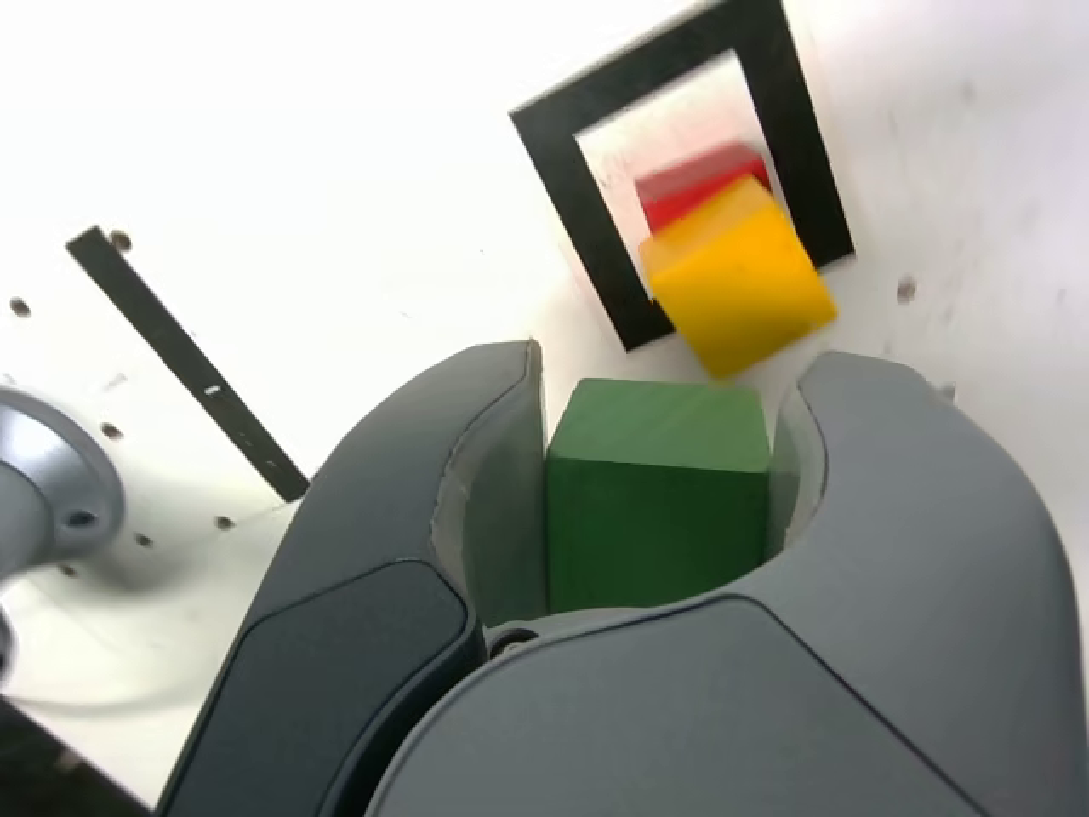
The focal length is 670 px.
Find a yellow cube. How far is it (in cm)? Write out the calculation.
Position in the image: (732, 276)
Opposite edges: (669, 315), (800, 242)
Span in pixels = √((800 − 669)² + (315 − 242)²) = 150 px
True span ≈ 3.9 cm
Depth = focal length × true span / span in pixels = 670 × 3.9 / 150 = 17.4 cm
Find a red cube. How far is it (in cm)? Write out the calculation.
Position in the image: (678, 188)
Opposite edges: (641, 207), (762, 161)
Span in pixels = √((762 − 641)² + (207 − 161)²) = 129 px
True span ≈ 4.0 cm
Depth = focal length × true span / span in pixels = 670 × 4.0 / 129 = 20.8 cm
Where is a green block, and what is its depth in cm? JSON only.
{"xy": [655, 540], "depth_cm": 11.7}
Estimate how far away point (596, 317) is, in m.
0.28
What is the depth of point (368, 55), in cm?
23.4
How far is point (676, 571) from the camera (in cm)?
11.9
